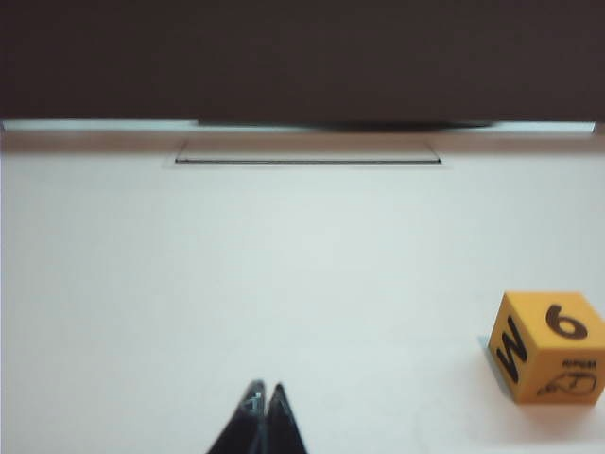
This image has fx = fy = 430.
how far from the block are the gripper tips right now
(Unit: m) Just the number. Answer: 0.215
